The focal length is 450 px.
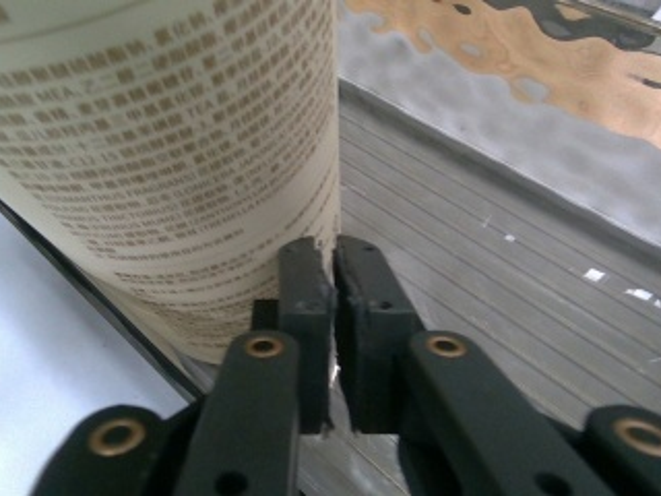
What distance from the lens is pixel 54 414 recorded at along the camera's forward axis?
157 millimetres

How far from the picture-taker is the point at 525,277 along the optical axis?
0.586 ft

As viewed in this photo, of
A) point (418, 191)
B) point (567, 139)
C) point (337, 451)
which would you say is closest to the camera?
point (337, 451)

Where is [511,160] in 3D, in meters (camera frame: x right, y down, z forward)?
(0.076, -0.037, 0.198)

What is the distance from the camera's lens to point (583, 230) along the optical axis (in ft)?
0.61

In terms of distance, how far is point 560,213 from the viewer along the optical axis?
190 mm

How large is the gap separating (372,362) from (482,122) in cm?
14.6

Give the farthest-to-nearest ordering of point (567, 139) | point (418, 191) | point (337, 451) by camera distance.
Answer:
point (418, 191)
point (567, 139)
point (337, 451)

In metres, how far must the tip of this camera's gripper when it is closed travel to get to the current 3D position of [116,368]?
0.10

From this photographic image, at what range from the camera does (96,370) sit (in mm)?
164

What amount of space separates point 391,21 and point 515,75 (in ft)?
0.17

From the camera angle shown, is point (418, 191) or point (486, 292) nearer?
point (486, 292)

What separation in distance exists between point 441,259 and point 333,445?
0.08 m

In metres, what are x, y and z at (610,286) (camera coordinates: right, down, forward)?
(0.103, 0.014, 0.176)

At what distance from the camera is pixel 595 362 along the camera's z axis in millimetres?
164

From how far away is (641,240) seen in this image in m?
0.18

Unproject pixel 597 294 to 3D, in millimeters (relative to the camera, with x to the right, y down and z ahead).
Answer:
(98, 17, 175)

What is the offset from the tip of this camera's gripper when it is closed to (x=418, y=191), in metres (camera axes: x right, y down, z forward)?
(0.039, -0.031, 0.085)

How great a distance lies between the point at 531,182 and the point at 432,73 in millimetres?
62

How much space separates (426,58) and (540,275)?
0.10 meters

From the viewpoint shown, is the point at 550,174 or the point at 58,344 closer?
the point at 58,344

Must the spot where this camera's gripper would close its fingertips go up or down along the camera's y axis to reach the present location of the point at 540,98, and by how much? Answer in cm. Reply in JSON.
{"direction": "up", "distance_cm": 6.0}

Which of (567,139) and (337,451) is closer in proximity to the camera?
(337,451)

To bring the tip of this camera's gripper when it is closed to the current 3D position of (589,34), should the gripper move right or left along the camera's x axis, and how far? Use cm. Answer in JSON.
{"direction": "right", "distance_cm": 7.9}

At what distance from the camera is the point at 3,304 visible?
177mm

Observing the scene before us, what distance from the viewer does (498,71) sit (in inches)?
6.67

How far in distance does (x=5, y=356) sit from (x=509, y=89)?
0.726ft
